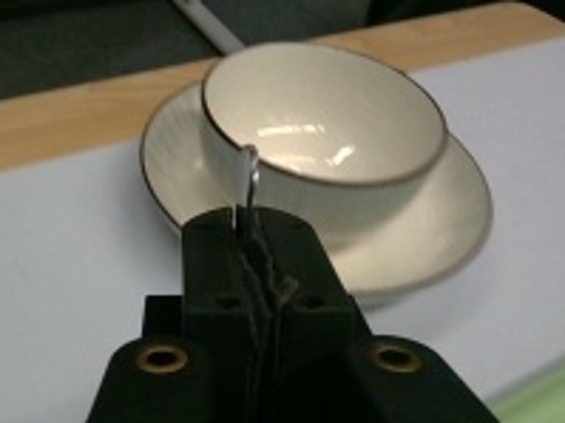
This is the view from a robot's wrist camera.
The estimated depth of the spot at (149, 214) from the camera is 32.2 cm.
The distance between the camera and the spot at (251, 129) comes out to 32.9 cm.
Seen from the camera, of the spot at (228, 262) and the spot at (302, 129) the further one is the spot at (302, 129).
The spot at (95, 21) appears at a camera distance of 176.0 cm.
From the viewpoint of this photo, the spot at (151, 234) is 31.2 cm away.
